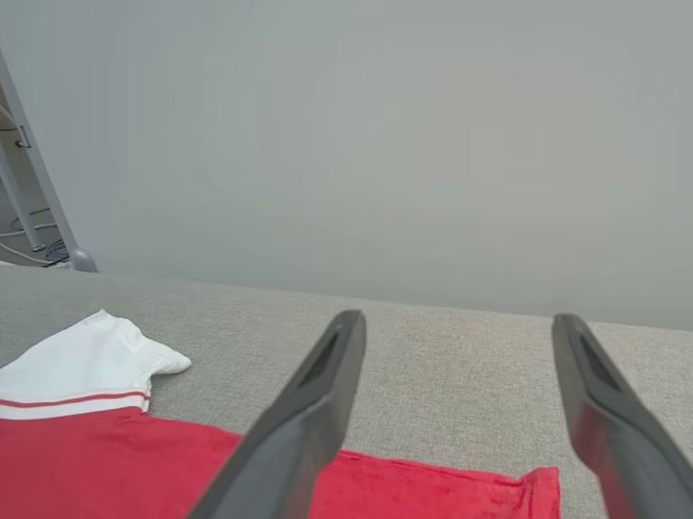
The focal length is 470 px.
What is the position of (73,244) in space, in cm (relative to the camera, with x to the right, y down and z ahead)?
(-47.4, -2.4, 93.3)

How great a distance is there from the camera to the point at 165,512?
0.28 m

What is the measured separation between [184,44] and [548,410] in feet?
2.03

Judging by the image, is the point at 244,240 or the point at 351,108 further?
the point at 244,240

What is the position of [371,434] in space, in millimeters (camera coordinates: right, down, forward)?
(16, 117, 312)

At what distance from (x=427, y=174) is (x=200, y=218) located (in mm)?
373

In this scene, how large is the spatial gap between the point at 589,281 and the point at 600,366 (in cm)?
58.5

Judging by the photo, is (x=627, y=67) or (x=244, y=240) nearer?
(x=627, y=67)

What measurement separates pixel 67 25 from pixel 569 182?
696mm

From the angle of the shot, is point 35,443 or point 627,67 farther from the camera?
point 627,67

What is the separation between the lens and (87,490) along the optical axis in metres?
0.30

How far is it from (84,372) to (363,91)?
417 millimetres

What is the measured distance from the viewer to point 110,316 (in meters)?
0.45

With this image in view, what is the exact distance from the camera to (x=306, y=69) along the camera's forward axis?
61.1cm

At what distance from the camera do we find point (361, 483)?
275mm

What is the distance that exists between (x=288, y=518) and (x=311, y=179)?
0.63 meters

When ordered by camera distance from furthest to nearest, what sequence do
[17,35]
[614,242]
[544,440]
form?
[17,35] > [614,242] > [544,440]

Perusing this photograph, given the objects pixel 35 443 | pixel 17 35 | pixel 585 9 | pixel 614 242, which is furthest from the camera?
pixel 17 35

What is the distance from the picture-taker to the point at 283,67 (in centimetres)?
62.1

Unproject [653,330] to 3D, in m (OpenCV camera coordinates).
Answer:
(0.300, 0.070, 0.415)

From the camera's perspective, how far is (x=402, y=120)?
1.947 feet

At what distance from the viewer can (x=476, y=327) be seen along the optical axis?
1.408 feet

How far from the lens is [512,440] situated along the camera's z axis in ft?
0.96
